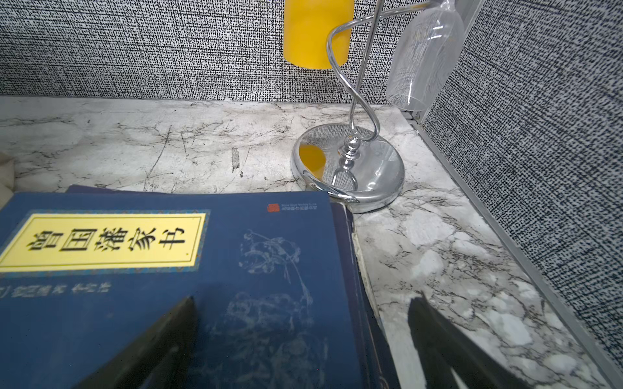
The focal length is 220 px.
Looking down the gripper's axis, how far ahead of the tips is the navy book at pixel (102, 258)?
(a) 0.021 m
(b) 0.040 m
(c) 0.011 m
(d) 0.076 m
(a) 0.021 m
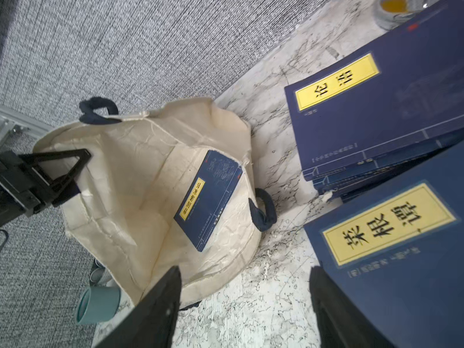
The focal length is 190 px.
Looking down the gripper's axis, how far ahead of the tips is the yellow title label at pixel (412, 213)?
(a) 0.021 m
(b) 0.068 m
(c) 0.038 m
(b) 0.068 m
